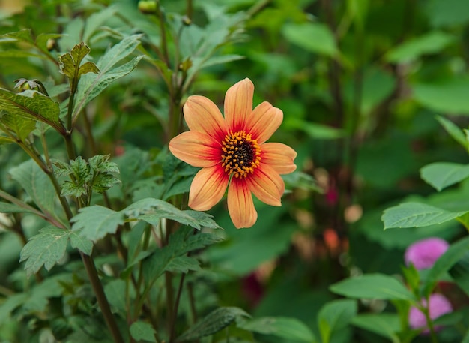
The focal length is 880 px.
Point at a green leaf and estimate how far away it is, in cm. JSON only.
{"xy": [167, 212], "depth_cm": 38.1}
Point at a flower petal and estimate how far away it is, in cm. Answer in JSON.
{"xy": [238, 104], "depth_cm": 41.0}
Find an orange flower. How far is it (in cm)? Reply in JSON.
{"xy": [234, 153], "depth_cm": 41.4}
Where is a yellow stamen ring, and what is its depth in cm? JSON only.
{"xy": [240, 154], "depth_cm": 41.4}
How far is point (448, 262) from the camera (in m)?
0.468
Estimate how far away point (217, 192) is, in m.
0.405
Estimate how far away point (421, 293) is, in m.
0.487
